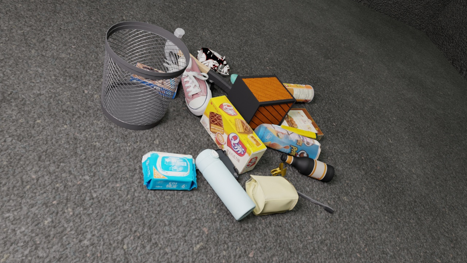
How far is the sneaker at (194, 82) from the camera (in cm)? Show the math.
Edges: (190, 56), (203, 113)
Physical size across the line of sight ≈ 19.2 cm
Size in the image = sqrt((203 - 190)^2 + (113 - 56)^2) = 58 px
Focal length ≈ 330 px
Distance from the camera = focal length * physical size / size in the image = 330 * 19.2 / 58 = 109.2 cm
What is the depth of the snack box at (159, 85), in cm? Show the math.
Edges: (132, 74), (176, 93)
Physical size across the line of sight ≈ 16.0 cm
Size in the image = sqrt((176 - 132)^2 + (93 - 74)^2) = 48 px
Distance from the camera = focal length * physical size / size in the image = 330 * 16.0 / 48 = 110.0 cm
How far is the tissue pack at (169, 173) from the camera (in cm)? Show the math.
Edges: (142, 170), (195, 170)
Physical size across the line of sight ≈ 14.0 cm
Size in the image = 195 - 142 = 53 px
Distance from the camera = focal length * physical size / size in the image = 330 * 14.0 / 53 = 87.2 cm
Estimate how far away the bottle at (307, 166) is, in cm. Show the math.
Edges: (280, 156), (333, 176)
Physical size across the line of sight ≈ 18.6 cm
Size in the image = sqrt((333 - 280)^2 + (176 - 156)^2) = 57 px
Distance from the camera = focal length * physical size / size in the image = 330 * 18.6 / 57 = 107.7 cm
